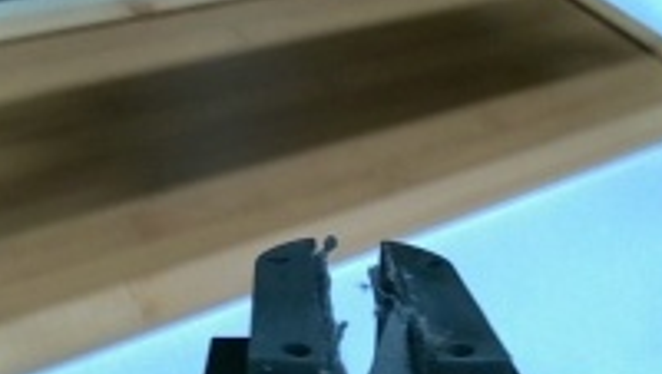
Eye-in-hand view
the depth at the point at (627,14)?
50.5 centimeters.
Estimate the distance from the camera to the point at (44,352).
24.4 centimeters.
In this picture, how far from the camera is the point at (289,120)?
37.0 centimeters.
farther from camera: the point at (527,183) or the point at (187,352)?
The point at (527,183).
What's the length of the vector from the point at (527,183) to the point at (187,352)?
18.9 centimeters.
